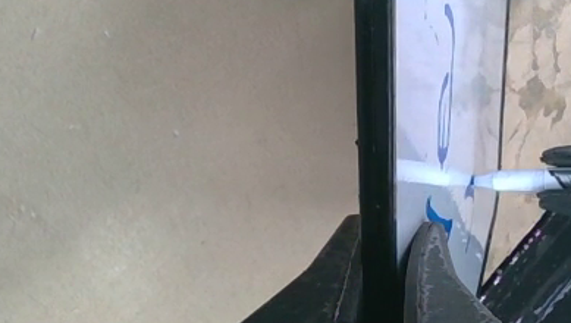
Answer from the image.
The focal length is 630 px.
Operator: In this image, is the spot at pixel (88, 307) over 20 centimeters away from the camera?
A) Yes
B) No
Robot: A
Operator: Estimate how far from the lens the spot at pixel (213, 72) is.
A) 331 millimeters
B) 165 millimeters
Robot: A
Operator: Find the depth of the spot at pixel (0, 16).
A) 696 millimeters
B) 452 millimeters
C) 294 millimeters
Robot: C
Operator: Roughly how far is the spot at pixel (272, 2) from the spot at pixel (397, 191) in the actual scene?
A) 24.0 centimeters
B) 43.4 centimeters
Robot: A
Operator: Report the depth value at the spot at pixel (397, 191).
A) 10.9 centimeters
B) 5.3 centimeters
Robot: A
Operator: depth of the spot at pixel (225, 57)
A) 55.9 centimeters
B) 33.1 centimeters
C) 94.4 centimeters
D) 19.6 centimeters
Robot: B
